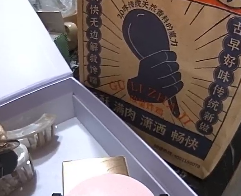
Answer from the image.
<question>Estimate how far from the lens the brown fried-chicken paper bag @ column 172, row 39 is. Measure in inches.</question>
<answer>Around 6.0 inches.</answer>
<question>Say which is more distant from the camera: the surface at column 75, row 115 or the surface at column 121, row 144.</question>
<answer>The surface at column 75, row 115 is further.</answer>
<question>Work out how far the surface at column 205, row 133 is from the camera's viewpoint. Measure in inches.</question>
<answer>About 6.7 inches from the camera.</answer>
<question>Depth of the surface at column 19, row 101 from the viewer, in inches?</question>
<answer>Somewhere near 8.1 inches.</answer>
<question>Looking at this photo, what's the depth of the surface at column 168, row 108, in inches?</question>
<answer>Somewhere near 7.1 inches.</answer>
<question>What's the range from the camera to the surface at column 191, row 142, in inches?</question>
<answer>Looks like 7.2 inches.</answer>
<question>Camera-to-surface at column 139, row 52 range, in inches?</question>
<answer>It's 6.9 inches away.</answer>
